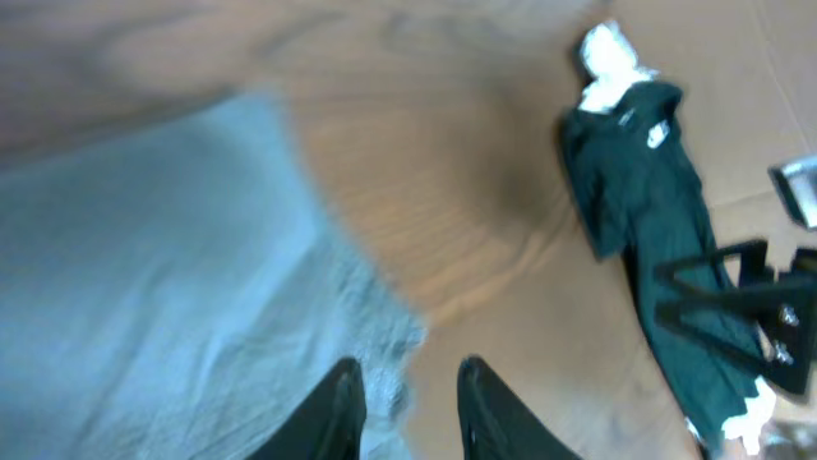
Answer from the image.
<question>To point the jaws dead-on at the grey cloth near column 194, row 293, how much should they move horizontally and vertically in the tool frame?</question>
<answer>125mm left / 65mm down</answer>
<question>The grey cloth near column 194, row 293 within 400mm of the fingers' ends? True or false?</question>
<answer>true</answer>
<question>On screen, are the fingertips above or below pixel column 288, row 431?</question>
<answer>above</answer>
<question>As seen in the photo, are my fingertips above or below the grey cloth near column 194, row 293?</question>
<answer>below</answer>
